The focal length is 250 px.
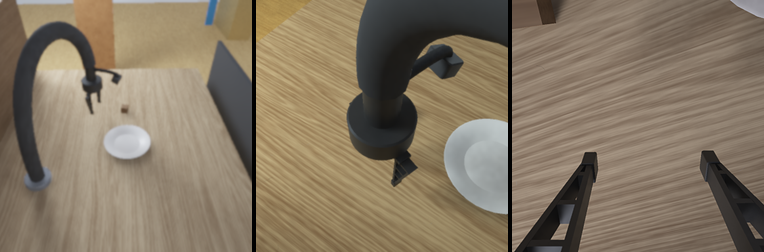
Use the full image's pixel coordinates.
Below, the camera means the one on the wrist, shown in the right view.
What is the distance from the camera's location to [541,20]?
0.549 feet

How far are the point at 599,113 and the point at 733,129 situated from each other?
0.397 ft

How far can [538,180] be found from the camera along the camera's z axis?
0.258 metres

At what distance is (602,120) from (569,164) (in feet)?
0.197

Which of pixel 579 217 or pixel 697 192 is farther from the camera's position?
pixel 697 192

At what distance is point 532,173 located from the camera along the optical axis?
25.4cm

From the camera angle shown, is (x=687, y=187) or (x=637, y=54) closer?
(x=637, y=54)

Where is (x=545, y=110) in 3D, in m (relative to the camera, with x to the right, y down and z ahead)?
(-0.084, -0.015, 0.225)

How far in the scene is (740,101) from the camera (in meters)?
0.219

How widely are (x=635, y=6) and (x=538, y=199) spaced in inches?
8.41

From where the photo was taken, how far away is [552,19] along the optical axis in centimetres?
18.8

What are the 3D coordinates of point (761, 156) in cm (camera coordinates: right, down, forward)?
(11.6, 2.8, 24.0)

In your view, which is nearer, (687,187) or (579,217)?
(579,217)

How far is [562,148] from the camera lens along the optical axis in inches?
9.51

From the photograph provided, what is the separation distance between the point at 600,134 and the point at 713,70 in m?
0.113

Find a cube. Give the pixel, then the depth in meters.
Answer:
(523, 13), 0.165 meters

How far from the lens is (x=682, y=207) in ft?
0.879

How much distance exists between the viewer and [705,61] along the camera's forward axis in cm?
20.5
